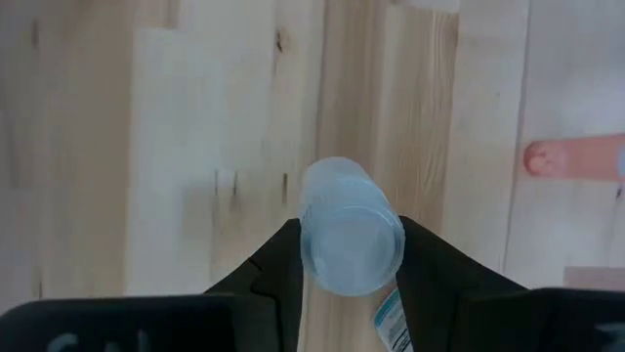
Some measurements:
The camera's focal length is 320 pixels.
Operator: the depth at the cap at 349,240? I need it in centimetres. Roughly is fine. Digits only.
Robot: 10
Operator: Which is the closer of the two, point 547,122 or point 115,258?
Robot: point 115,258
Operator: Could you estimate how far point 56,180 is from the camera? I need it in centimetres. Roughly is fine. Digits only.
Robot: 16
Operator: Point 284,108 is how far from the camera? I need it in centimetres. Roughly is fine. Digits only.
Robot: 17
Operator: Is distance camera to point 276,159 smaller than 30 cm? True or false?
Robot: True
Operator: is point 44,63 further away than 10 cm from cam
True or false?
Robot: True
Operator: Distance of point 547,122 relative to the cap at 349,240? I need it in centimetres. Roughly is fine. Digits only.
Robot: 17
